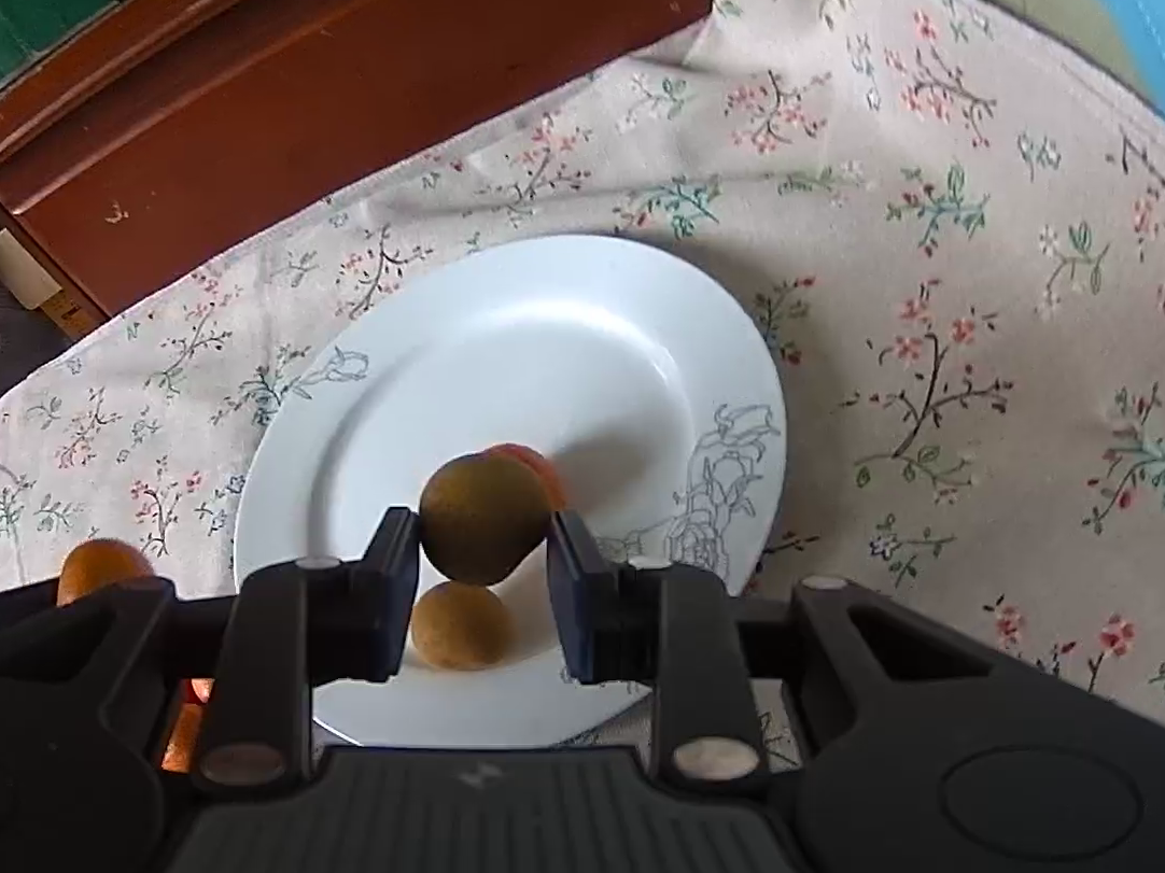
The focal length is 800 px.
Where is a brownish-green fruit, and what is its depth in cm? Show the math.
Location: (486, 507)
Opposite edges: (434, 564), (526, 466)
Apparent size = sqrt((526 - 434)^2 + (564 - 466)^2) = 134 px
Actual size ≈ 2.5 cm
Distance from the camera = focal length * actual size / apparent size = 800 * 2.5 / 134 = 14.9 cm
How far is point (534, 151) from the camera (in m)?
0.40
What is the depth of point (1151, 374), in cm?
16.5
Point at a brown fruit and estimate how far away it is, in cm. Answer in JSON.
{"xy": [462, 629], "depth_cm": 21.9}
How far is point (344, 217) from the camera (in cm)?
41.1
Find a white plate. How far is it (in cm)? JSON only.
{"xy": [605, 356], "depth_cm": 29.0}
